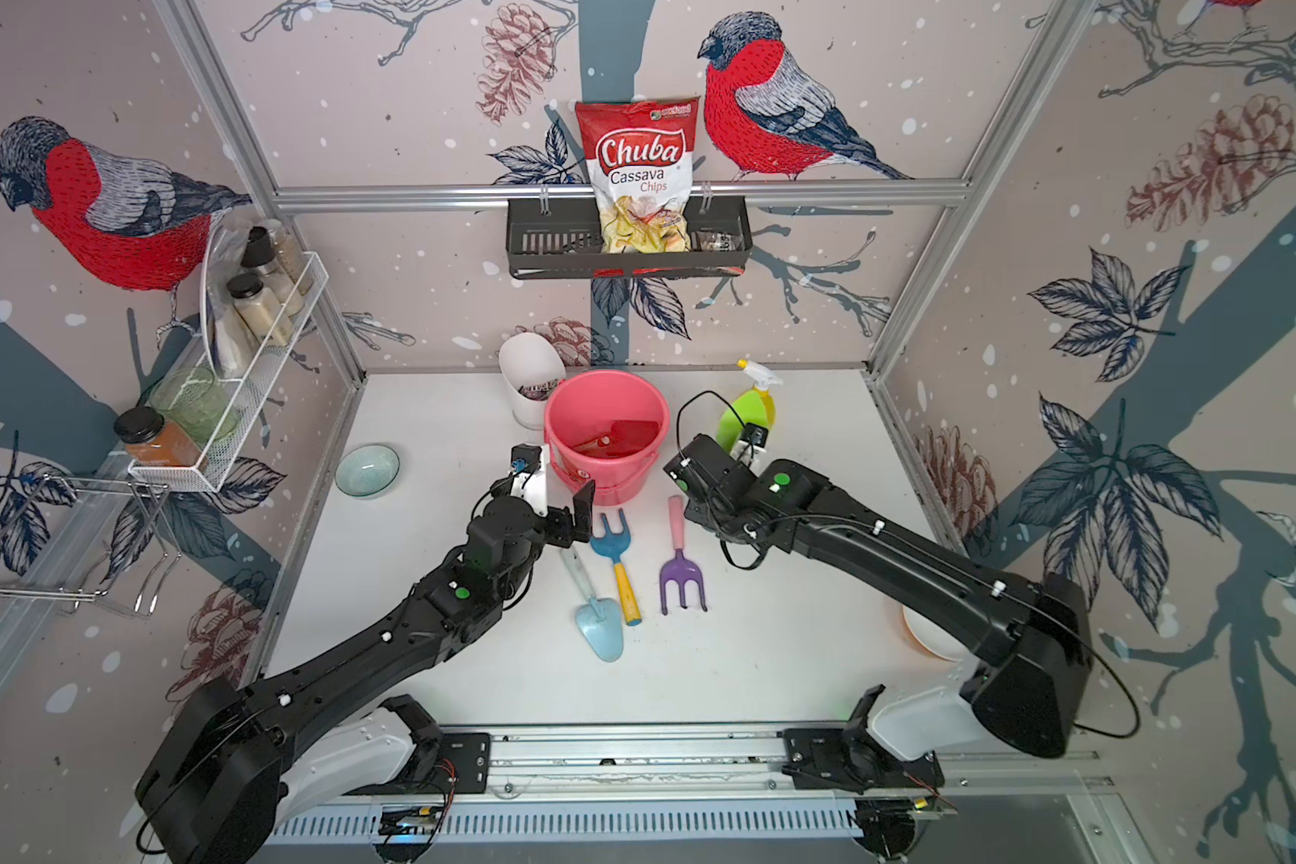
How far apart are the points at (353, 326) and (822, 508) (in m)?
1.036
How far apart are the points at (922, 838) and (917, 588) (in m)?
0.469
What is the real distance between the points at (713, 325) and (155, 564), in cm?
104.8
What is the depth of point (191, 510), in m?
0.791
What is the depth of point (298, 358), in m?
1.066
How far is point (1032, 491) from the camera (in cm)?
85.4
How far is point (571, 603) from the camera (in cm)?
89.8
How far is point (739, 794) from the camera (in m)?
0.730
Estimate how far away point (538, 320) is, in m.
1.192
